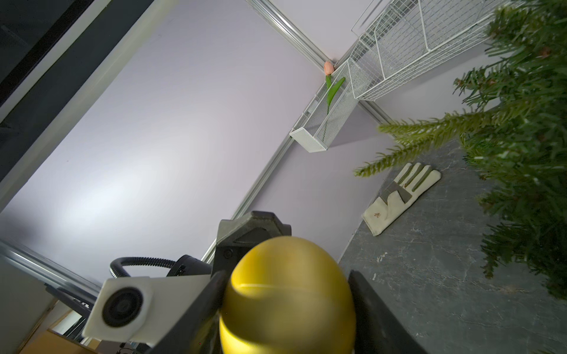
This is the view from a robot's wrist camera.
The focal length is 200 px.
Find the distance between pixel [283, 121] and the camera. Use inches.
28.6in

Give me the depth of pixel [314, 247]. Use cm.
8.7cm

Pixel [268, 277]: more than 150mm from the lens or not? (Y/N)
N

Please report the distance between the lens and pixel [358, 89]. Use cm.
60.2cm

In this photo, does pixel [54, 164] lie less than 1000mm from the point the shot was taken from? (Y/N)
Y

